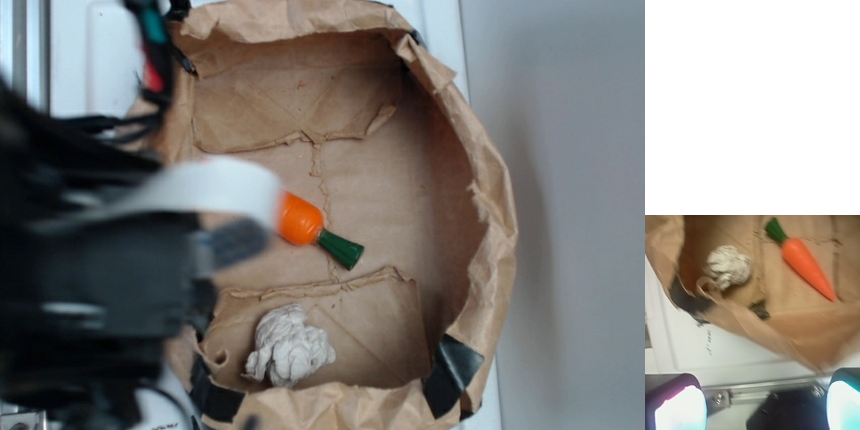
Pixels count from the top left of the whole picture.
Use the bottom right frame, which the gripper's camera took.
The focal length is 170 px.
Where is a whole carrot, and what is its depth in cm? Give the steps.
Position in the image: (806, 260)
Edges: (769, 221), (833, 301)
Size in the image = √((833 − 769)² + (301 − 221)²) = 102 px
True size ≈ 13.1 cm
Distance from the camera = focal length × true size / size in the image = 170 × 13.1 / 102 = 21.8 cm
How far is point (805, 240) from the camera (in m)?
0.215
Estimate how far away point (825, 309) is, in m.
0.217
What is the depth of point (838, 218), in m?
0.211
